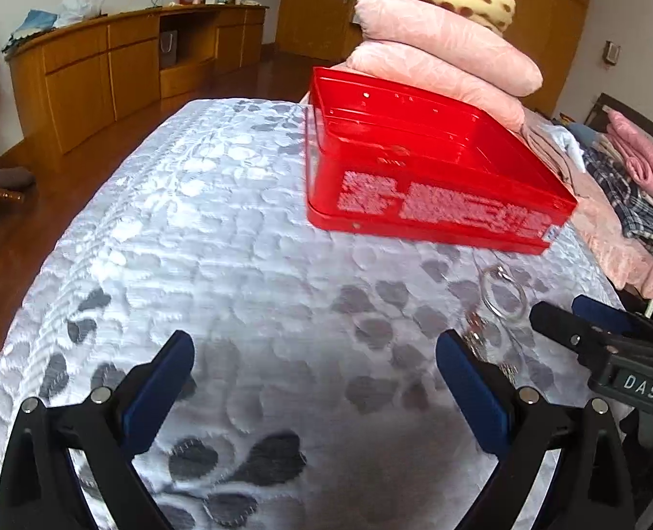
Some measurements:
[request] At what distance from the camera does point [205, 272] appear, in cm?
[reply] It's about 16.4 centimetres away.
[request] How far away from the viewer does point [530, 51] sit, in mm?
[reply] 2008 millimetres or so.
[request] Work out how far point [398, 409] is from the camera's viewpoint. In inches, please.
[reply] It's roughly 5.2 inches from the lens.
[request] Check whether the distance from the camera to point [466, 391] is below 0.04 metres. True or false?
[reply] false
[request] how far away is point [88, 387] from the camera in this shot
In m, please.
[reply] Its depth is about 0.101 metres.
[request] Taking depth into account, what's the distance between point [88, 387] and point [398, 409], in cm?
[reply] Close to 15.4 centimetres.
